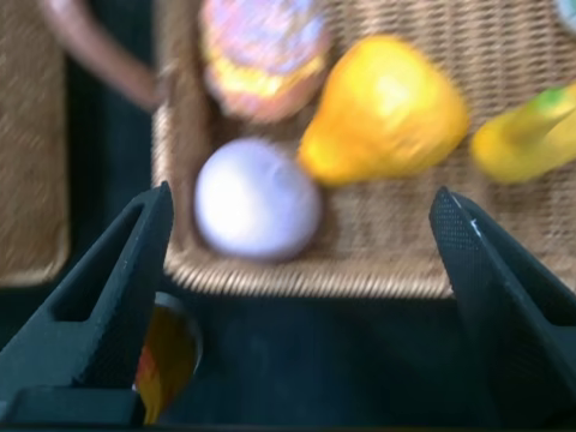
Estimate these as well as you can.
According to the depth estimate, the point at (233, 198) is 19.6 centimeters from the camera.
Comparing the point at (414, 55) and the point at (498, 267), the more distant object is the point at (414, 55).
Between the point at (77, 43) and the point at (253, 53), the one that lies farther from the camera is the point at (253, 53).
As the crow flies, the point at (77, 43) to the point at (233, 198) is 9.3 centimeters.
